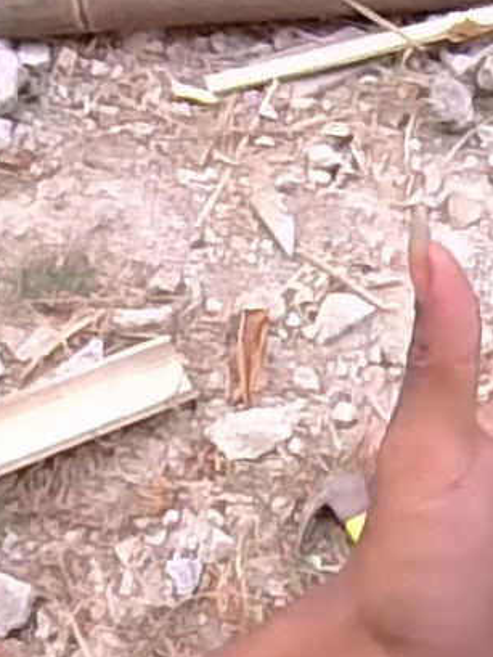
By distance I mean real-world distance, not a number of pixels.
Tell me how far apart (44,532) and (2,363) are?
0.137m

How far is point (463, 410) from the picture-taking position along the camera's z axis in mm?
263

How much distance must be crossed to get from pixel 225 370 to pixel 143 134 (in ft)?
0.823

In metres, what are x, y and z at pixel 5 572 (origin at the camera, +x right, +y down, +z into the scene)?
(-0.164, 0.167, 0.753)

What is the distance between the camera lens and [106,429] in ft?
2.566

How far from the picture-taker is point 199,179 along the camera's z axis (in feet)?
2.956

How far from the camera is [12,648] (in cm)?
70.1

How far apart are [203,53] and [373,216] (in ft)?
0.791

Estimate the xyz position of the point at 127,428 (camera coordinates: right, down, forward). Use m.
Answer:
(-0.085, 0.071, 0.784)

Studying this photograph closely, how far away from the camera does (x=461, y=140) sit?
0.906 metres

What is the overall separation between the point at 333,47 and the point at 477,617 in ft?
2.470

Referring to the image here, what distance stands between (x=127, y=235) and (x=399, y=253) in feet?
0.727

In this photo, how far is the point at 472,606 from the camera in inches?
10.92

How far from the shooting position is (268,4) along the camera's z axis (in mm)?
916

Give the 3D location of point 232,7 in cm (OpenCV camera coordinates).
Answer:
(-1.2, -28.1, 92.5)

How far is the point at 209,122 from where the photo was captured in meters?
0.929

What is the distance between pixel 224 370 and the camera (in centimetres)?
80.2
